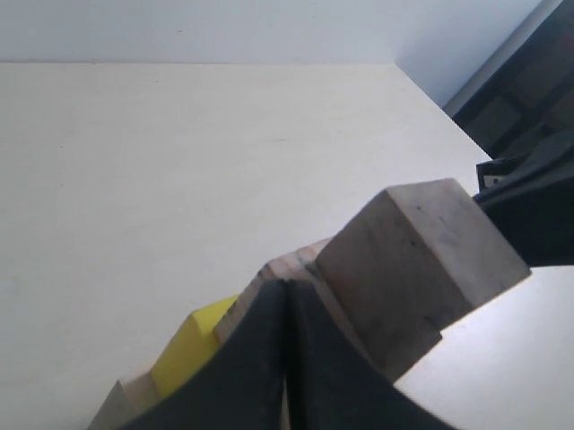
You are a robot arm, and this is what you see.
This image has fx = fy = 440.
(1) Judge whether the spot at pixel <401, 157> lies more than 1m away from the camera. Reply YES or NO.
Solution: NO
